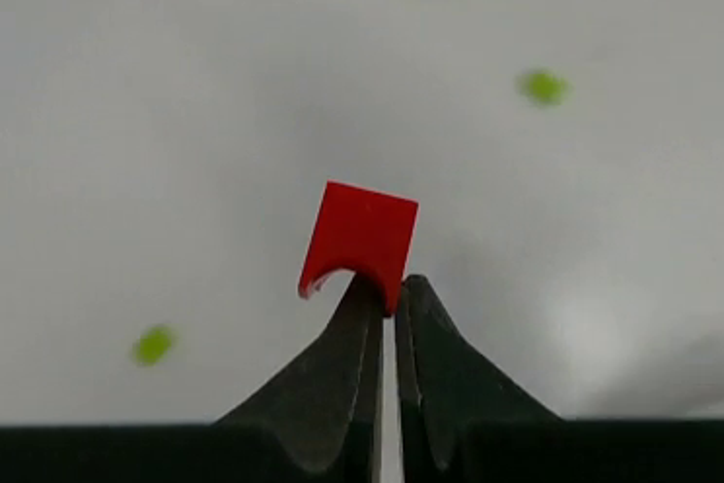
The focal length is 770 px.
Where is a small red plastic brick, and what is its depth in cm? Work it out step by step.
Location: (364, 226)
Endpoints: (312, 237), (405, 261)
Apparent span = √((405 - 312)² + (261 - 237)²) = 96 px
True span ≈ 1.7 cm
Distance from the camera = focal length · true span / apparent span = 770 · 1.7 / 96 = 13.6 cm
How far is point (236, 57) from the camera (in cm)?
36.1
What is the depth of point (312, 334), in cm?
33.8
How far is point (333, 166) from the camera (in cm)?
34.8
